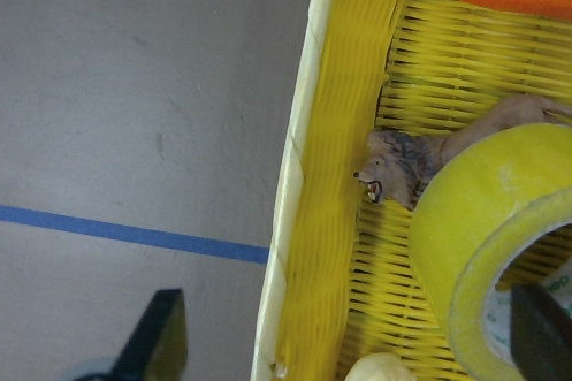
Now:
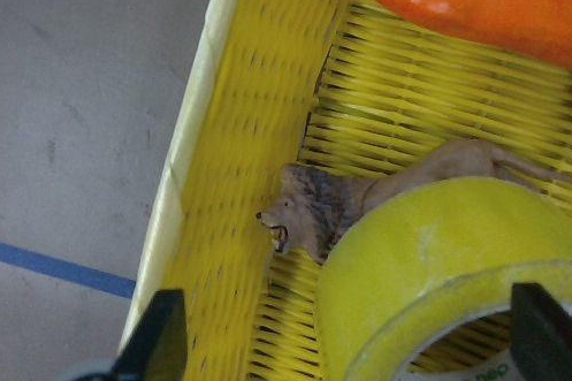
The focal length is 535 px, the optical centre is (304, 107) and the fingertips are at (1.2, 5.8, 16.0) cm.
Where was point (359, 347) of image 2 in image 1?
[466, 260]
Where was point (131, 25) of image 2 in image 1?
[218, 27]
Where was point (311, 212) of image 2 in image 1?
[400, 166]
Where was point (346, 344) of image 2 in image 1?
[452, 262]
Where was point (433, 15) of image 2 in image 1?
out of view
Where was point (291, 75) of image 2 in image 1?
[368, 57]
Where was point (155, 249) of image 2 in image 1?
[286, 205]
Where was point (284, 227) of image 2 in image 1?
[378, 181]
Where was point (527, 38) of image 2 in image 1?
[565, 7]
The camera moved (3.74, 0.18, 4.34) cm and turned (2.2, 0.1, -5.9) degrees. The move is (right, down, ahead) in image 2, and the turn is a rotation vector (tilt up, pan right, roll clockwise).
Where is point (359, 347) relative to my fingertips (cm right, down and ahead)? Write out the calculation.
In image 1: (466, 260)
Lens distortion: small
With the camera's turn undone = (466, 260) rotated by (-2.2, -0.1, 5.9) degrees = (449, 298)
Disparity in x = 449 - 359 = 90 px
Pixels from centre = 449 - 304 = 145 px
Depth = (focal length · move right - pixels from centre · move ahead) / disparity = (535 · 3.74 - 145 · 4.34) / 90 = (2000.9 - 629.3) / 90 = 1371.6 / 90 = 15.2 cm
Right of the camera = (x - centre x) · depth / focal length = (359 - 304) · 15.2 / 535 = 1.6 cm
Down from the camera = (y - centre y) · depth / focal length = (347 - 107) · 15.2 / 535 = 6.8 cm
Offset = (right, down, depth) - fingertips = (1.6, 6.8, 15.2) - (1.2, 5.8, 16.0) = (0.4, 1.0, -0.8) cm
Between the fingers? yes
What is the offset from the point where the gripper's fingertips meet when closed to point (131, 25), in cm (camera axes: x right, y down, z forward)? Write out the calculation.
In image 1: (218, 27)
Lens distortion: small
With the camera's turn undone = (218, 27) rotated by (-2.2, -0.1, 5.9) degrees = (225, 39)
Disparity in x = 225 - 131 = 94 px
Pixels from centre = 225 - 304 = -79 px
Depth = (focal length · move right - pixels from centre · move ahead) / disparity = (535 · 3.74 - (-79) · 4.34) / 94 = (2000.9 - (-342.86)) / 94 = 2343.76 / 94 = 24.9 cm
Right of the camera = (x - centre x) · depth / focal length = (131 - 304) · 24.9 / 535 = -8.1 cm
Down from the camera = (y - centre y) · depth / focal length = (25 - 107) · 24.9 / 535 = -3.8 cm
Offset = (right, down, depth) - fingertips = (-8.1, -3.8, 24.9) - (1.2, 5.8, 16.0) = (-9.3, -9.6, 8.9) cm
Between the fingers? no
